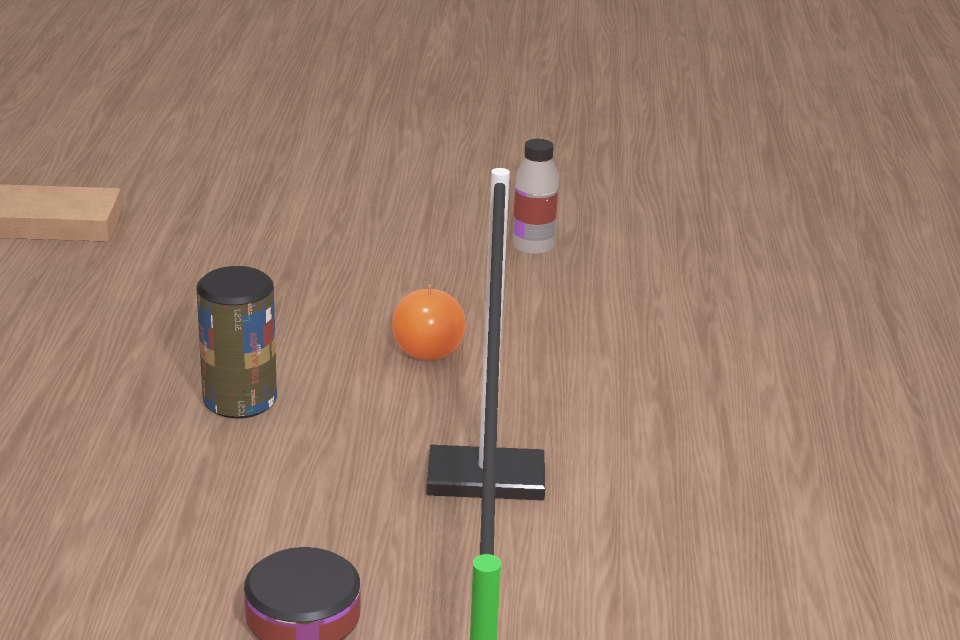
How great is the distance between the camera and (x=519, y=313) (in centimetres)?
163.2

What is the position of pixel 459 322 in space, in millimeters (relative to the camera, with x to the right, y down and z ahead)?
(-19, 2, 1525)

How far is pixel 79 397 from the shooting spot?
4.822 feet

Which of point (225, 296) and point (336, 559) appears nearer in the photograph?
point (336, 559)

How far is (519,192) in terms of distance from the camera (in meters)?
1.720

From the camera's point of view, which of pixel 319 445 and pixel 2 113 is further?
pixel 2 113

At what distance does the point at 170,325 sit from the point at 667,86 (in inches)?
34.08

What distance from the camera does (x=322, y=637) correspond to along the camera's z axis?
1182 millimetres

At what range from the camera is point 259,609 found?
1179 millimetres

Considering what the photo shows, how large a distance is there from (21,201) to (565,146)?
647 mm

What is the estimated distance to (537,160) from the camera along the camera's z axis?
66.94 inches

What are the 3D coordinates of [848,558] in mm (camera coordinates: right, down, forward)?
(294, 190, 1307)

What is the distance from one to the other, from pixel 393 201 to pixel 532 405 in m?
0.439

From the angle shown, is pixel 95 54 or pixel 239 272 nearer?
pixel 239 272

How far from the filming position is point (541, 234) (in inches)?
68.32

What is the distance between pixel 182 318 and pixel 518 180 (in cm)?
37.9

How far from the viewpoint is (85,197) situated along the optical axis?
1764 millimetres

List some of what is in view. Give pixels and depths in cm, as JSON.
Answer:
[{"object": "can", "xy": [302, 596], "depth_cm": 118.8}]
